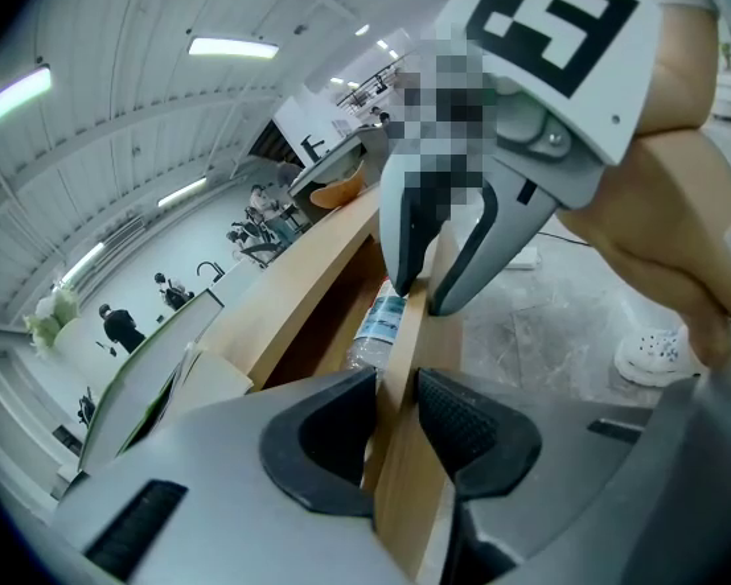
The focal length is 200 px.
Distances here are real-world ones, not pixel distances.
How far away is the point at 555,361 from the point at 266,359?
0.551 m

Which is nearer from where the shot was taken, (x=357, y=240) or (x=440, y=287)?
(x=440, y=287)

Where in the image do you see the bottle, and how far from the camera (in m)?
(378,322), 0.147 m

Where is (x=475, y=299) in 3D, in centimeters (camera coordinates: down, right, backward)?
(2.8, 37.2, -61.9)

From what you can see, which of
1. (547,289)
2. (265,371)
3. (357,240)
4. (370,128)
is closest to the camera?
(265,371)

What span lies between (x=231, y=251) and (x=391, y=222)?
5.179 metres

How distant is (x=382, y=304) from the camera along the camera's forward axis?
0.152m

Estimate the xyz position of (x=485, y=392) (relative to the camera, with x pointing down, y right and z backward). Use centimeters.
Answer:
(3.9, 4.4, -6.4)

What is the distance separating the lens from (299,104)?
268.9cm

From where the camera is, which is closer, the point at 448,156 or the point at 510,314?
the point at 448,156

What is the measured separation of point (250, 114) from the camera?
2.728m

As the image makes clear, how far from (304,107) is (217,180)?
8.824 feet

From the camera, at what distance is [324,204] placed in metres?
0.648

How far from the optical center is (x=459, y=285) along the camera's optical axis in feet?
0.355

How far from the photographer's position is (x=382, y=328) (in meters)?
0.144

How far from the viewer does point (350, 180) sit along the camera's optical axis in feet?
1.910

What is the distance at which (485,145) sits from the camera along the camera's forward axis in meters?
0.071

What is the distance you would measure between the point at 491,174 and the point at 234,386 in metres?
0.191
